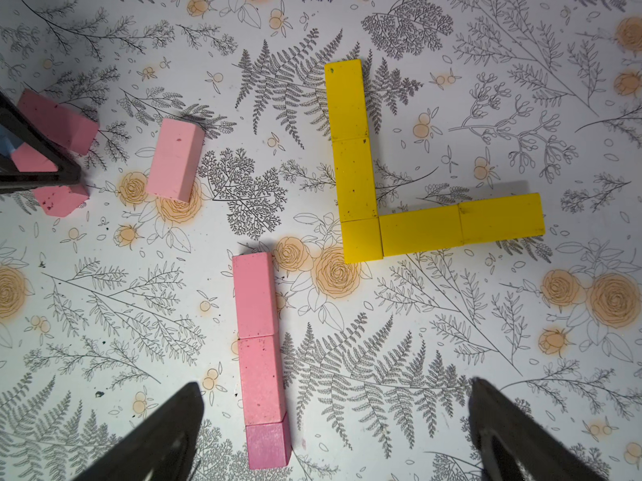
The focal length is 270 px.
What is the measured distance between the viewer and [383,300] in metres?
0.22

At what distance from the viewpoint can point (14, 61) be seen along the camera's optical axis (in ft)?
0.87

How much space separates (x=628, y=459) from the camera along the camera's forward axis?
19.1 cm

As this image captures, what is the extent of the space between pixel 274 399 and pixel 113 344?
0.15 meters

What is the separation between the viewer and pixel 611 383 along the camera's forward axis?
0.643ft

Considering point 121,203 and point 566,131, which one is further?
point 121,203

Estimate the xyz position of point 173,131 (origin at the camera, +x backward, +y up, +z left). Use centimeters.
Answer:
(-23.0, 8.4, 12.1)

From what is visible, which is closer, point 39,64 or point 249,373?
point 249,373

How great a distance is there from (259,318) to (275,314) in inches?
0.51

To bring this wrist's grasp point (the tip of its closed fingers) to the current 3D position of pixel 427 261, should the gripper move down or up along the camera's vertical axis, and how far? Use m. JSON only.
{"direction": "up", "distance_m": 0.035}

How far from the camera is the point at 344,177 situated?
212mm

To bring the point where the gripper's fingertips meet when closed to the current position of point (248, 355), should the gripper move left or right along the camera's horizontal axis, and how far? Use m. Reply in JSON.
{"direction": "left", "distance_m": 0.060}

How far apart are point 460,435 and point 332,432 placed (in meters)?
0.10

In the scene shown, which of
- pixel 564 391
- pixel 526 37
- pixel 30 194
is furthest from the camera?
pixel 30 194

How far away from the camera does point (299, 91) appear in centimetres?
23.7

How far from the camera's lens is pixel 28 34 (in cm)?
26.7

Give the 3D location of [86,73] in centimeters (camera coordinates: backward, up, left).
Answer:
(-25.8, 14.3, 21.4)

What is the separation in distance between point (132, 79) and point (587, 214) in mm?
404

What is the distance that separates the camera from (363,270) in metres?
0.22

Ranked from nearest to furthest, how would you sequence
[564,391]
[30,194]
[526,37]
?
[564,391] < [526,37] < [30,194]

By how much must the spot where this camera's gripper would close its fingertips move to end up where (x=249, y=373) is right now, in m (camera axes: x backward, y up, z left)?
(-0.114, -0.044, 0.059)

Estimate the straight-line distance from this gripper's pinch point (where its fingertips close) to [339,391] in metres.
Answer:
0.14

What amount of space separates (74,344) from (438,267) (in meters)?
0.31

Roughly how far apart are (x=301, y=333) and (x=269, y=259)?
6.2 cm

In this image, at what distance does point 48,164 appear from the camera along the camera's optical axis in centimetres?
22.7

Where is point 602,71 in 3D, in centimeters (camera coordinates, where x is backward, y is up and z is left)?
(-21.2, 13.0, -23.2)
